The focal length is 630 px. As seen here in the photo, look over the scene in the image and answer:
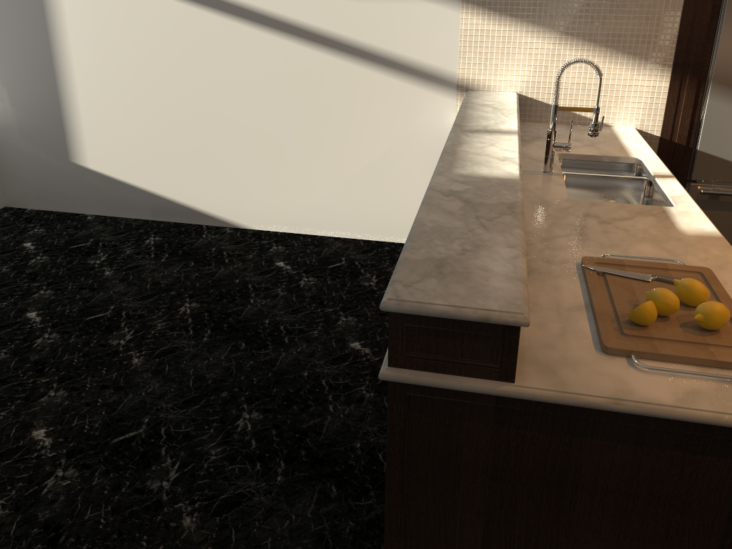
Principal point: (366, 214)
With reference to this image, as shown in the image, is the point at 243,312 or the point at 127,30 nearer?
the point at 243,312

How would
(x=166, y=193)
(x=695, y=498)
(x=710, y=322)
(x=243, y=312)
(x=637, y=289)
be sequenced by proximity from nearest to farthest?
(x=695, y=498), (x=710, y=322), (x=637, y=289), (x=243, y=312), (x=166, y=193)

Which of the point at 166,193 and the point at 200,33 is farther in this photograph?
the point at 166,193

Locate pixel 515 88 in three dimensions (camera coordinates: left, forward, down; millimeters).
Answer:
(-932, 3945, -787)

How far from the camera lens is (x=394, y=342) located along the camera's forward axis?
1.46 meters

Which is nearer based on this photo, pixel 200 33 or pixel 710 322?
pixel 710 322

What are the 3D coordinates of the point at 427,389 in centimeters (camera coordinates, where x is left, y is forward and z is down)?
(-15, 149, 41)

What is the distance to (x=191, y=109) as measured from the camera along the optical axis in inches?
176

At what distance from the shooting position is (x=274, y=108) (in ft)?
14.2

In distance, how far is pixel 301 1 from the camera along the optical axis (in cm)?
404

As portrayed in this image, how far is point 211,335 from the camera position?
331cm

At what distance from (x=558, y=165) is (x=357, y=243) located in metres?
1.76

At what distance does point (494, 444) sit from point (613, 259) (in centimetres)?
80

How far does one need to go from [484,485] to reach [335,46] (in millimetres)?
3121

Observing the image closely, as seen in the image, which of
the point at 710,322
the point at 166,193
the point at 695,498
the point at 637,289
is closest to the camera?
the point at 695,498

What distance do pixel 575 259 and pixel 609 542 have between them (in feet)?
2.74

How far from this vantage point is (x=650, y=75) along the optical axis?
12.3 ft

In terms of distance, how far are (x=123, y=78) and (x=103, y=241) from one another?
1.16 metres

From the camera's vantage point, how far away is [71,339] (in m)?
3.26

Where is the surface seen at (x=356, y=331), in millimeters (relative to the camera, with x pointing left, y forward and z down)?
(51, 3357, 620)

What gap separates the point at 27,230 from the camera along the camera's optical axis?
4.64 meters

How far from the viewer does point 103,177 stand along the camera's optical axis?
4818mm

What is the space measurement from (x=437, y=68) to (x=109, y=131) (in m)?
2.47
